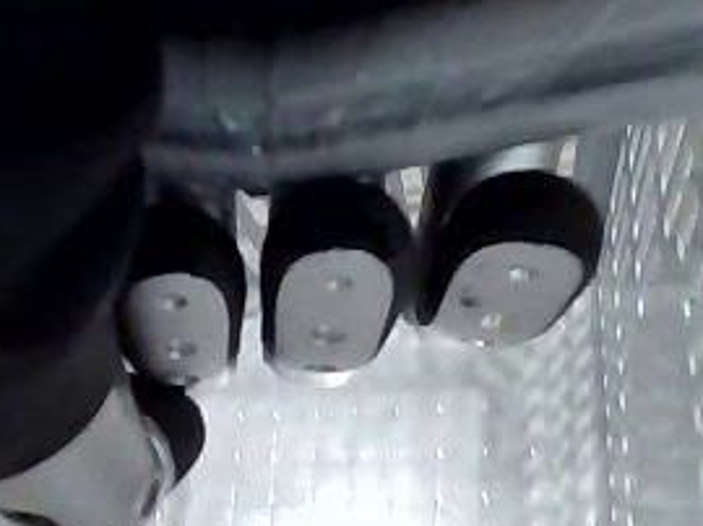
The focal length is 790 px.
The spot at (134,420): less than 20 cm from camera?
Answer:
yep
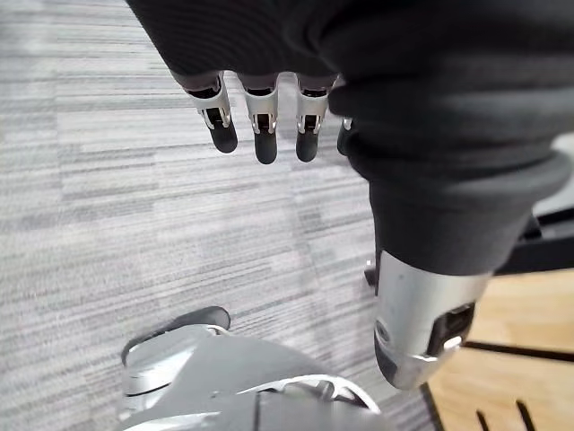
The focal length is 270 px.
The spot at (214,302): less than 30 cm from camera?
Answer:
nope
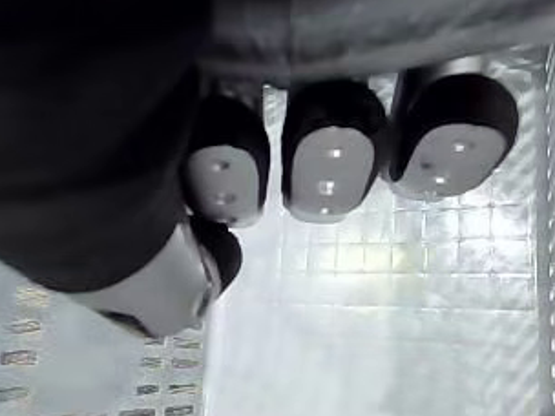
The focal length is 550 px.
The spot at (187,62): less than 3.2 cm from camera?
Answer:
nope
